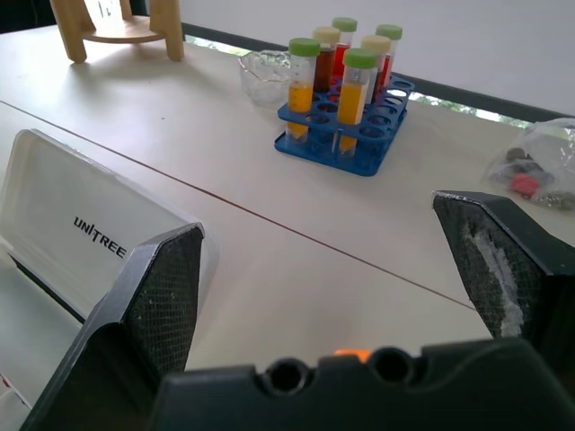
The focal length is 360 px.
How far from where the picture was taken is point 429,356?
0.05 meters

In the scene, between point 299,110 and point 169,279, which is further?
point 299,110

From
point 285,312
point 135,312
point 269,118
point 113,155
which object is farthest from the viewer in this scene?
point 269,118

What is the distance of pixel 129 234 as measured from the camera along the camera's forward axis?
0.21 metres

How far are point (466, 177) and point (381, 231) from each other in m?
0.19

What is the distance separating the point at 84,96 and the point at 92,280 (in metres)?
0.39

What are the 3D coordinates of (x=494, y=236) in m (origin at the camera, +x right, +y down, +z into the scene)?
(0.043, 0.004, 0.071)

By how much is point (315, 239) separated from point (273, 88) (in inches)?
11.03

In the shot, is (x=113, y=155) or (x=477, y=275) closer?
(x=477, y=275)

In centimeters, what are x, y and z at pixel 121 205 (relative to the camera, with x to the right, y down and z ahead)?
(-10.1, -0.6, 21.9)

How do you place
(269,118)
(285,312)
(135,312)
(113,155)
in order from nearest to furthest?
(135,312) → (285,312) → (113,155) → (269,118)

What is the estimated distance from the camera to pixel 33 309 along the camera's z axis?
0.24 meters

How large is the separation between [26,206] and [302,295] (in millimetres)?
218

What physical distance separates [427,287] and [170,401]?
296mm

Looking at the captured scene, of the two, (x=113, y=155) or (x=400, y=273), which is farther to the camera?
(x=113, y=155)

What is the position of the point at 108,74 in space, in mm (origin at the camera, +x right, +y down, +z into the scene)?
(-294, -235, 584)

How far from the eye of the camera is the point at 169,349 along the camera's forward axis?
73 mm

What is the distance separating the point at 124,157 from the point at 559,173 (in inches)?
19.75

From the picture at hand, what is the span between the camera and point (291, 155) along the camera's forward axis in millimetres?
446

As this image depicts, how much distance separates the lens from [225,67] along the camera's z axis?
672mm

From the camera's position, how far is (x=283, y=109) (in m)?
0.43

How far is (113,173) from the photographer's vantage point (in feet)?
0.74

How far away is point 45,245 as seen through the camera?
0.813 ft
